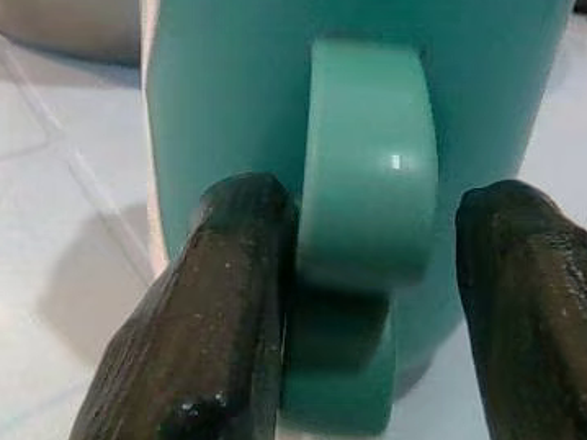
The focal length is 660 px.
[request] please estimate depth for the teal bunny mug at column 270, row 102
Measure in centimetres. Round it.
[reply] Looks like 10 centimetres.
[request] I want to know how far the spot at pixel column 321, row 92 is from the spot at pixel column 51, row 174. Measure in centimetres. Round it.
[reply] Estimated: 14 centimetres.
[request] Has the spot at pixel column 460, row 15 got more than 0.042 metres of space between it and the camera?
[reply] yes
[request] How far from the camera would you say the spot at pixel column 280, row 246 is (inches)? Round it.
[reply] It's 3 inches away.
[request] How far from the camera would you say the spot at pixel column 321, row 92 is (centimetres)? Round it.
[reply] 9 centimetres, roughly.
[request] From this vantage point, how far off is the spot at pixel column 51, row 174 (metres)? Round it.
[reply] Roughly 0.21 metres.
